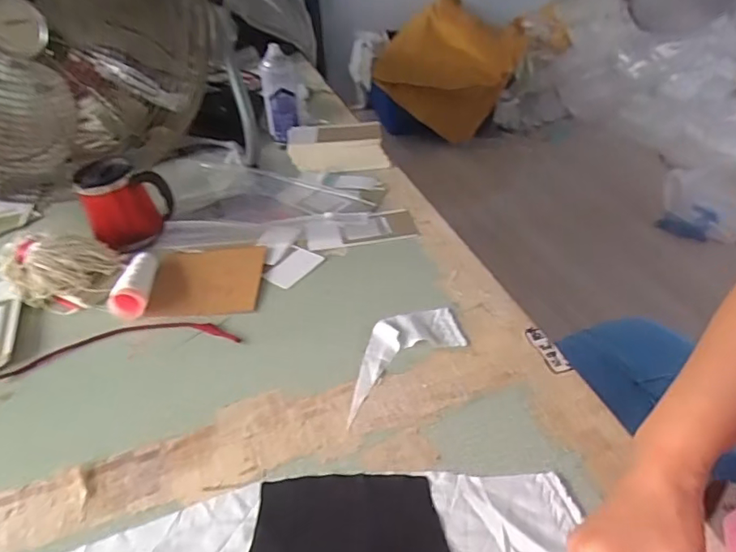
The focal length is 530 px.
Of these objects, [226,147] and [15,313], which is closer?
[15,313]

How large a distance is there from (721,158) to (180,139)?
1.84 meters

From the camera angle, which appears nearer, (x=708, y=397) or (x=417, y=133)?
(x=708, y=397)

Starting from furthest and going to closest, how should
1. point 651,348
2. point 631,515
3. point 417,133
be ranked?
point 417,133 > point 651,348 > point 631,515

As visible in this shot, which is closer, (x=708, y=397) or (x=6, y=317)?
(x=708, y=397)

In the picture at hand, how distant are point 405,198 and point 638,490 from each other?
0.61 metres

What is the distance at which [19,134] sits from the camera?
733mm

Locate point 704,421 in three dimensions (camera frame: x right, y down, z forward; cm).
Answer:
(20.6, 8.9, 32.1)

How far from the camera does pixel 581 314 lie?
1.95 meters

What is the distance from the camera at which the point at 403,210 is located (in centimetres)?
83.9

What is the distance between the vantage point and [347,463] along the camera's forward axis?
1.630 feet

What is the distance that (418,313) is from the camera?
0.65 metres

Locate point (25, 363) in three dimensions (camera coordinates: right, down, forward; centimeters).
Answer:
(-39.1, 10.0, 60.0)

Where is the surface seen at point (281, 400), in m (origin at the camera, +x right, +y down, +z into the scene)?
(-0.091, 0.132, 0.555)

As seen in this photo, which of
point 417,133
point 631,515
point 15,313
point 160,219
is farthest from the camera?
point 417,133

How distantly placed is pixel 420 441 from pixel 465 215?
195.3 cm

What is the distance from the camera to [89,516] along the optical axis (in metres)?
0.46

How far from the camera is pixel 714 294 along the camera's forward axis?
187.5 cm

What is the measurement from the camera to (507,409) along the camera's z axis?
0.54m

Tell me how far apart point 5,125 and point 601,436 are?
2.738 feet

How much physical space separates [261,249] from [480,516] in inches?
18.06

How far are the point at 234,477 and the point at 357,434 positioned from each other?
4.80 inches

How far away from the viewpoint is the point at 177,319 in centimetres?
65.1
